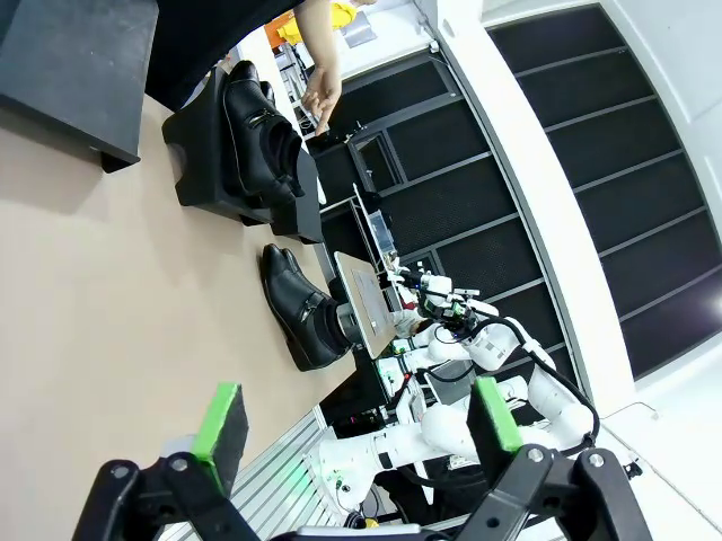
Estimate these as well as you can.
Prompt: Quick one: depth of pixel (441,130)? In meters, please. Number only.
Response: 4.99

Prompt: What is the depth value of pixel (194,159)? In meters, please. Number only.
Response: 0.58

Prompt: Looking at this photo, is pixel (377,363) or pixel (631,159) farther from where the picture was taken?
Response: pixel (631,159)

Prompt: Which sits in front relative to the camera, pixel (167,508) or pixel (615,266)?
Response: pixel (167,508)

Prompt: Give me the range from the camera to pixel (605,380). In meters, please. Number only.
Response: 3.98

